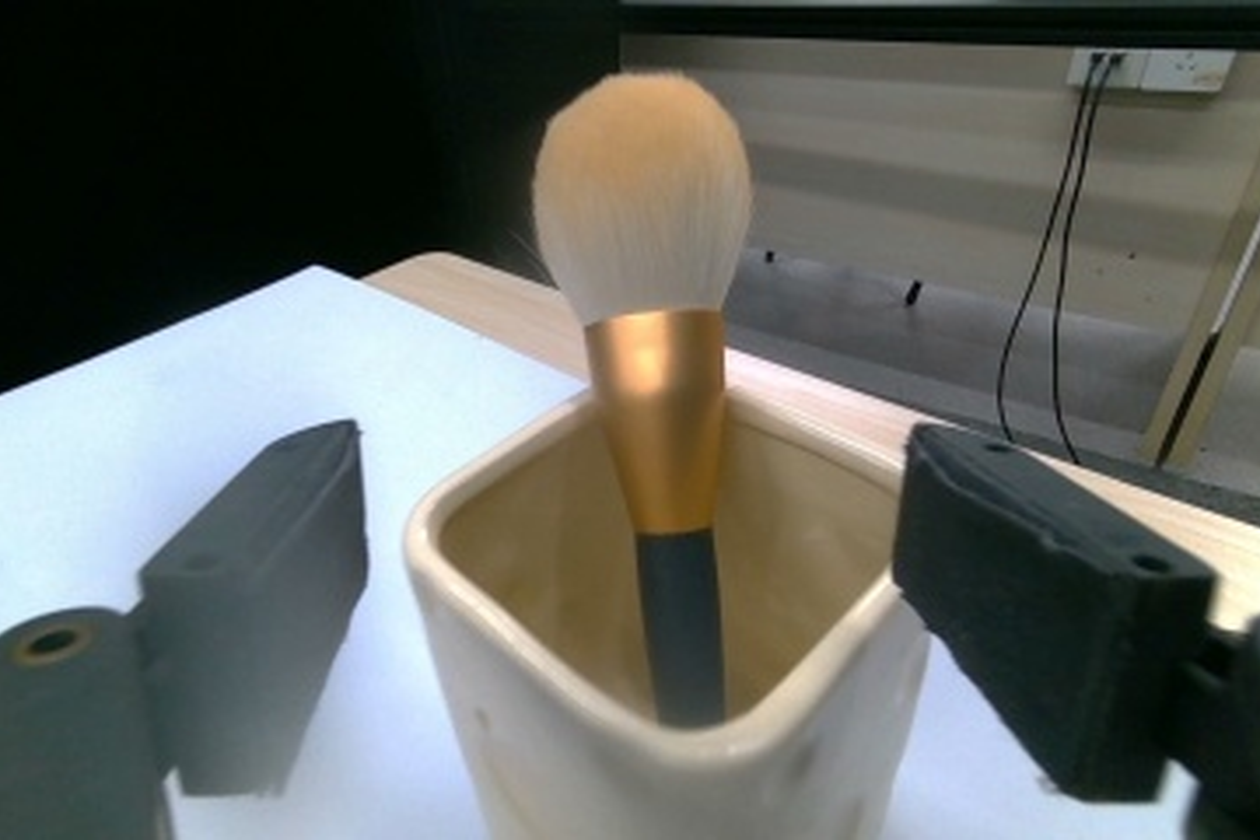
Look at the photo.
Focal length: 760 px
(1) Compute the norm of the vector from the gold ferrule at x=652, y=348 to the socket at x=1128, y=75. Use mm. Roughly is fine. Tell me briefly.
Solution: Close to 1202 mm.
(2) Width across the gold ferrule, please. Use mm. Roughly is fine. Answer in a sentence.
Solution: It measures about 25 mm.
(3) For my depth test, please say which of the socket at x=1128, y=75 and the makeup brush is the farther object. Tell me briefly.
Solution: The socket.
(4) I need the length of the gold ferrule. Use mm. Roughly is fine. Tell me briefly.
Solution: Somewhere around 45 mm.
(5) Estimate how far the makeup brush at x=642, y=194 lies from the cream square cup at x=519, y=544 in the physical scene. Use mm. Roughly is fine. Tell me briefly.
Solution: About 79 mm.
